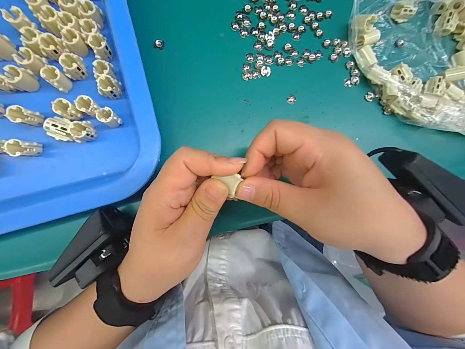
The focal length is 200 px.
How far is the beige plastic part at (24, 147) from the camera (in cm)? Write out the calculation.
Endpoints: (0, 147), (43, 147)
Actual span ≈ 3.8 cm
Span in pixels = 43 - 0 = 43 px
Distance from the camera = focal length · actual span / span in pixels = 200 · 3.8 / 43 = 17.7 cm
